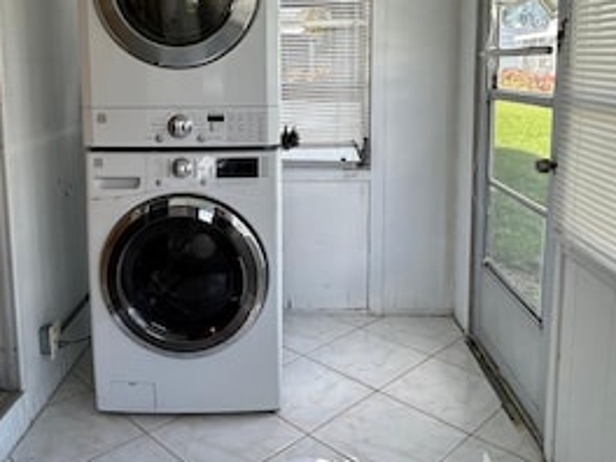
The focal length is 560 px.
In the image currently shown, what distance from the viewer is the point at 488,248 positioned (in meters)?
2.60

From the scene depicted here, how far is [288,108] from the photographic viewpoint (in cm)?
276

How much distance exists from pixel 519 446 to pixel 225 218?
1257 millimetres

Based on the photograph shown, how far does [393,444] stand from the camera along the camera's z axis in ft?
6.82

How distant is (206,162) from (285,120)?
37.9 inches

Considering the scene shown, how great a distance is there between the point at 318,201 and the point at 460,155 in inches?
28.5

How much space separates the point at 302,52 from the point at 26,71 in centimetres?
128

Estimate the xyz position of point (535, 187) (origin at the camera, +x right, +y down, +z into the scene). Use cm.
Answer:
(82, -18, 208)

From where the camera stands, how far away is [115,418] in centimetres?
216

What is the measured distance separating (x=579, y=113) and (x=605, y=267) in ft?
1.42

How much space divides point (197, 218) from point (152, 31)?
660 millimetres

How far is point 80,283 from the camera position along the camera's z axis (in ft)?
8.36

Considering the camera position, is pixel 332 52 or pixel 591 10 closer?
pixel 591 10

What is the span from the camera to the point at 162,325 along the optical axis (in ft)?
6.88

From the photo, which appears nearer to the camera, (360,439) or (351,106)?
(360,439)

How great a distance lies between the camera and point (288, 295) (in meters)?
3.00

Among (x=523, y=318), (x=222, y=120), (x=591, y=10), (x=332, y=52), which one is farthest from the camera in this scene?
(x=332, y=52)

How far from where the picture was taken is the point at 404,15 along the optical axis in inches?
102

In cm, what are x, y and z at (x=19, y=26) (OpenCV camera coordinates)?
(-103, -73, 185)

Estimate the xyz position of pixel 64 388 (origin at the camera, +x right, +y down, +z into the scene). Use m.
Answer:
(-0.98, 0.60, 2.32)

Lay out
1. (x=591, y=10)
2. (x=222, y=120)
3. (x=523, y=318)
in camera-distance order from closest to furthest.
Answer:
(x=591, y=10) < (x=222, y=120) < (x=523, y=318)

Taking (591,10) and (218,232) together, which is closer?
(591,10)

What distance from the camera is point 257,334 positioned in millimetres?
2098
